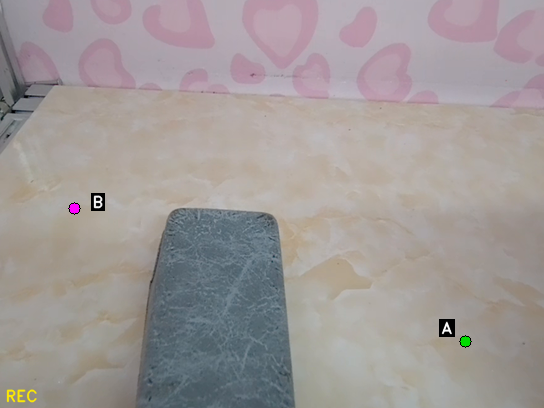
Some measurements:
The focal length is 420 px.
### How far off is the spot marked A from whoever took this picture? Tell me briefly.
I'd estimate 23 centimetres.

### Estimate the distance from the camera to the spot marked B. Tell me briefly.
It's roughly 29 centimetres from the lens.

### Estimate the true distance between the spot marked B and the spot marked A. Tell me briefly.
About 26 centimetres, straight-line.

